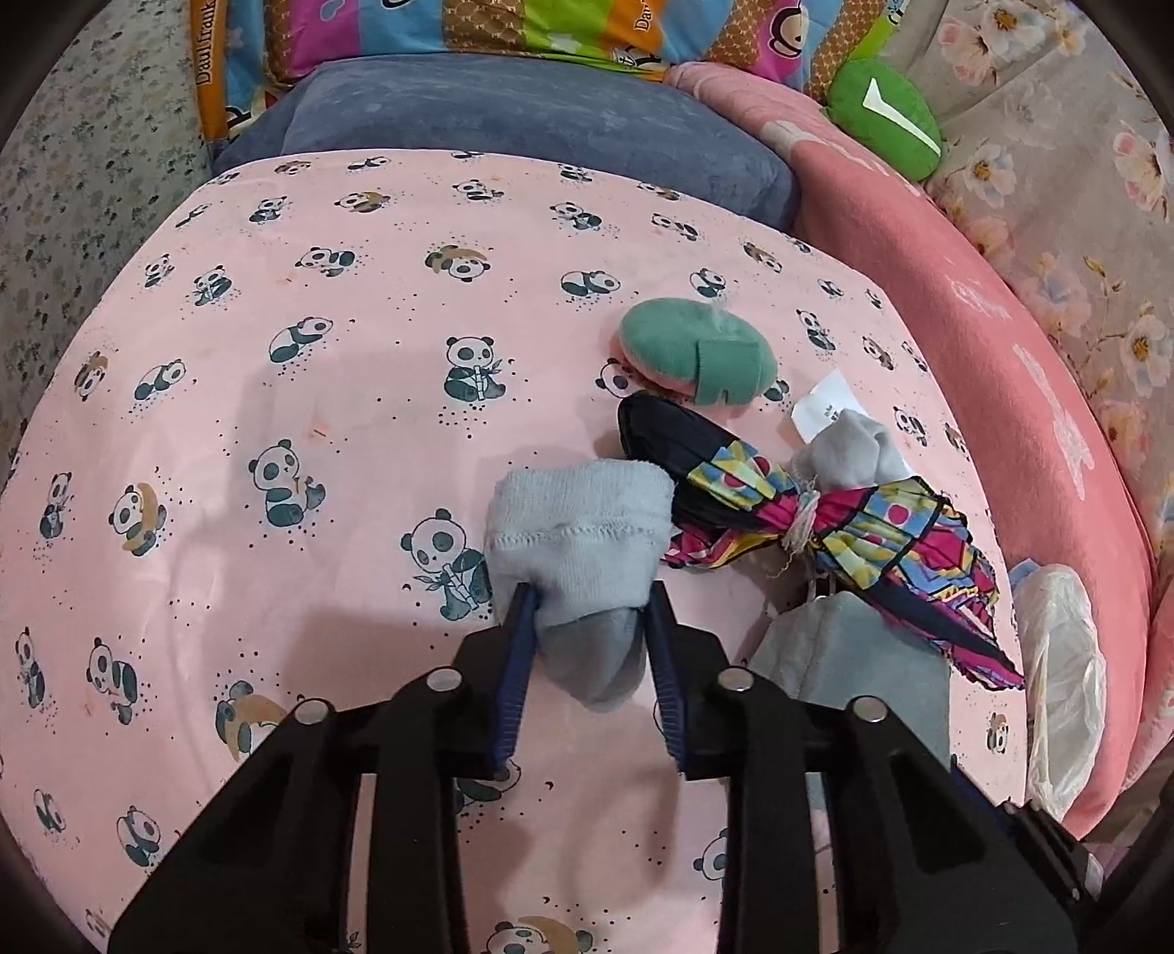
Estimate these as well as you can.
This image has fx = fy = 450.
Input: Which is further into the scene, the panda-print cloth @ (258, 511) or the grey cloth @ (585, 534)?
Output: the panda-print cloth
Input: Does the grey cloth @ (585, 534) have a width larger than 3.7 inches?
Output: no
